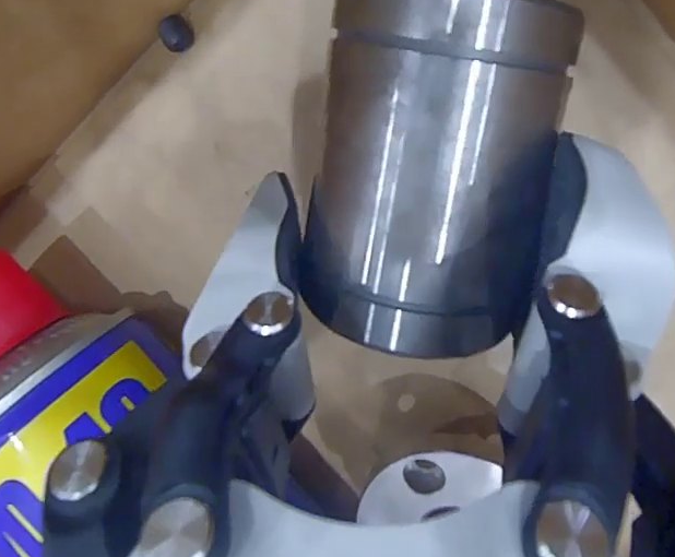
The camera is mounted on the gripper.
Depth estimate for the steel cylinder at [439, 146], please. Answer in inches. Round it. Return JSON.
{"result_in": 3}

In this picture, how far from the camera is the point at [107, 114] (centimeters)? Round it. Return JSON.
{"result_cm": 16}

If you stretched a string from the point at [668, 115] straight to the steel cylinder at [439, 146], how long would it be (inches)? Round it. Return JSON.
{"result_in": 3}

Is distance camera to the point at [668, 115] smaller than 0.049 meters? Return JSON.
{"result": false}

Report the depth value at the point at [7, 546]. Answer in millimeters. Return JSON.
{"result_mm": 135}

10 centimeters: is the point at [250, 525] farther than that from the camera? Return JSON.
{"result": false}

